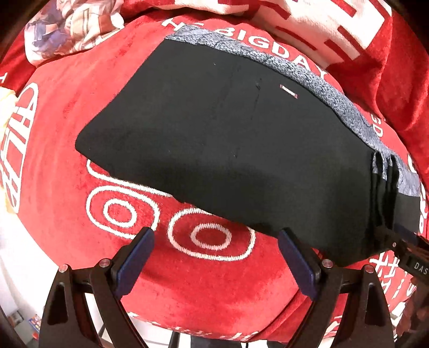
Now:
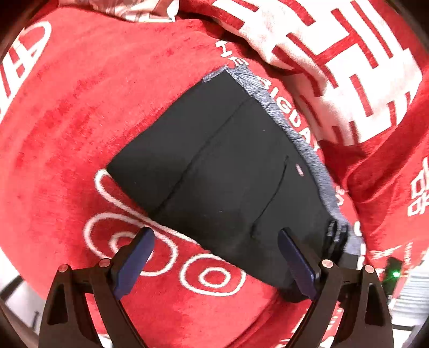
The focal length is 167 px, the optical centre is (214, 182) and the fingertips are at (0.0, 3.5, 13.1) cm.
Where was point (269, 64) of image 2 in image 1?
[226, 14]
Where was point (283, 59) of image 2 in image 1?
[232, 2]
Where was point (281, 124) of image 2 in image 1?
[238, 52]
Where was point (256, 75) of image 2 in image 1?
[216, 29]
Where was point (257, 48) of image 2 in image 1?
[202, 7]
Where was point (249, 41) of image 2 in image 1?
[191, 6]
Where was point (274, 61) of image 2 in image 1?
[227, 9]
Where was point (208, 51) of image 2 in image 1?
[159, 33]
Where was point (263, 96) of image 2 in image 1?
[209, 38]
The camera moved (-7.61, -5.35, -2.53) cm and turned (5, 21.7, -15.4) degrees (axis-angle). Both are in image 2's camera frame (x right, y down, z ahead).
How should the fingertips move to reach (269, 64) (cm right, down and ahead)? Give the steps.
In image 1: (226, 14)
Lens distortion: too large to triangulate
Estimated depth ≈ 21.5 cm
Right of the camera ≈ 9.1 cm
Down from the camera ≈ -19.8 cm
From the fingertips = (right, down, depth) − fingertips = (9.1, -19.8, 21.5) − (0.0, 3.5, 13.1) = (9.1, -23.3, 8.4) cm
Between the fingers? no
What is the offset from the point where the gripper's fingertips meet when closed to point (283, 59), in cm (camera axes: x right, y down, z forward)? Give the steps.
In image 1: (232, 2)
Lens distortion: too large to triangulate
Estimated depth ≈ 19.4 cm
Right of the camera ≈ 10.9 cm
Down from the camera ≈ -19.6 cm
From the fingertips = (right, down, depth) − fingertips = (10.9, -19.6, 19.4) − (0.0, 3.5, 13.1) = (10.9, -23.1, 6.3) cm
Between the fingers? no
